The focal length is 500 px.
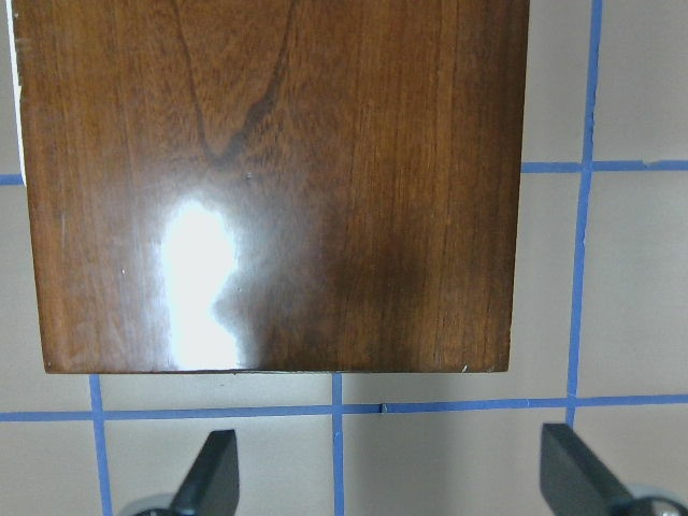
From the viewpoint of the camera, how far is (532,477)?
0.530 meters

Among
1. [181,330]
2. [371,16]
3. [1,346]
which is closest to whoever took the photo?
[371,16]

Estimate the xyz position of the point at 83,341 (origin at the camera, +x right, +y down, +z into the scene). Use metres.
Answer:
(-0.144, 0.045, 0.273)

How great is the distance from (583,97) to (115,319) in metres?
0.443

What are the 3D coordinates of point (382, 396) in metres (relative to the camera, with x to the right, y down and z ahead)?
(0.036, 0.139, 0.510)

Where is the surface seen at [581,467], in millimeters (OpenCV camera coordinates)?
(56, 50, 120)

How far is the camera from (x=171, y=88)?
253mm

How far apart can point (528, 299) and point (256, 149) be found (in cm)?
34.5

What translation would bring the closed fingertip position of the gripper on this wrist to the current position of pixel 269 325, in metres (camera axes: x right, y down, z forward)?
(-0.055, -0.021, 0.115)

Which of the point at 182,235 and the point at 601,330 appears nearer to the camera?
the point at 182,235

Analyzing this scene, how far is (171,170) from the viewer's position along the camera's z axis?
0.260 metres

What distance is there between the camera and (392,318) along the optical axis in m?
0.276

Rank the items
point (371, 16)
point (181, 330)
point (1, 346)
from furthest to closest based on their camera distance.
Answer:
point (1, 346), point (181, 330), point (371, 16)

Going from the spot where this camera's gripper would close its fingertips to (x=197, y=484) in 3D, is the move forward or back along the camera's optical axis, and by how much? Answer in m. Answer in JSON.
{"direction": "back", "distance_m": 0.044}

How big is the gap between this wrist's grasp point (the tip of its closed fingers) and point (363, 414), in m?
0.366

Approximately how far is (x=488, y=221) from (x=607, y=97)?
0.297 m

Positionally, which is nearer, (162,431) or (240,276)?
(240,276)

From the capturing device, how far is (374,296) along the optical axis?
27.4 centimetres

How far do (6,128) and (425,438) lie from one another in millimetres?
504

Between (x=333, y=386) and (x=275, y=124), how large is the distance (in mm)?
319

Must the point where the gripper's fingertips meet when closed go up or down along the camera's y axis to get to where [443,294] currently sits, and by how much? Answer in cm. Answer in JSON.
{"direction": "up", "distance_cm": 3.9}

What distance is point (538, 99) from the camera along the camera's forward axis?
0.469 metres

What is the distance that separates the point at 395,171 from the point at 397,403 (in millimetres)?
316

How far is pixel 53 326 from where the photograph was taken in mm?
271

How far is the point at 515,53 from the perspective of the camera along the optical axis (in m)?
0.255

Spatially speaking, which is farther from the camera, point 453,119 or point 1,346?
point 1,346

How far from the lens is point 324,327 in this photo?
0.905 ft
